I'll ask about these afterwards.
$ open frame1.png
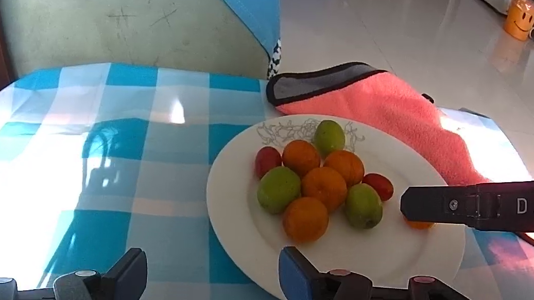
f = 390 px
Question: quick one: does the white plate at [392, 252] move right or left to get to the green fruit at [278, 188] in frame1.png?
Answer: left

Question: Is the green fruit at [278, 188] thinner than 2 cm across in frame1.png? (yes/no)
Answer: no

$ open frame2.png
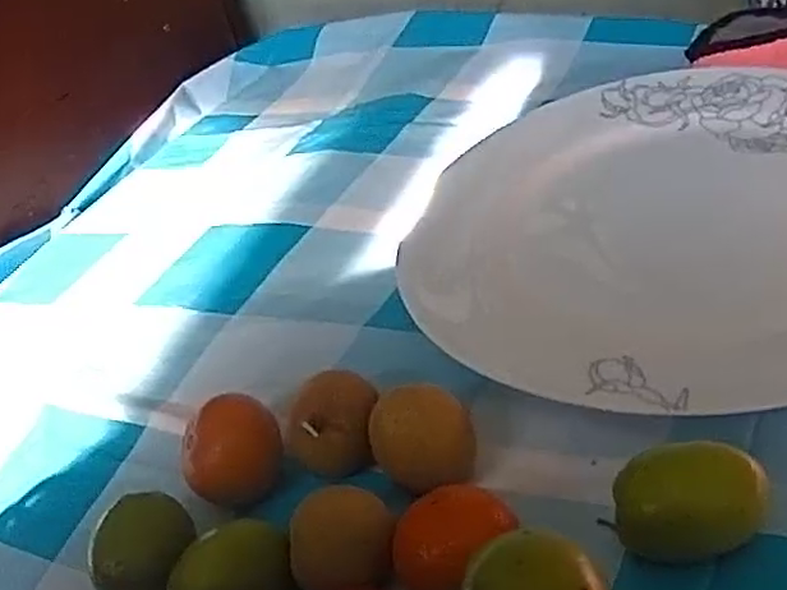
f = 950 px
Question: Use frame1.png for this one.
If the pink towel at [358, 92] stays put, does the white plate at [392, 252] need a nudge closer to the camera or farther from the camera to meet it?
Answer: farther

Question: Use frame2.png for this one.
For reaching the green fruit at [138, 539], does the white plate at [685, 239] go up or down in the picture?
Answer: down

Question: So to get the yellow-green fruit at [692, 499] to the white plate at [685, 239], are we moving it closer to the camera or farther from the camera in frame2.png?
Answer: farther

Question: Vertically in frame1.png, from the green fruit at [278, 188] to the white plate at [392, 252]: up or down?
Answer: down

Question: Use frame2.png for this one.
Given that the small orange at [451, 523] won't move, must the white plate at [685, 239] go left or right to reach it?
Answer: left

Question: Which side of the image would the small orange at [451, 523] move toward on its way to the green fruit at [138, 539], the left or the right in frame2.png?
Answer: left

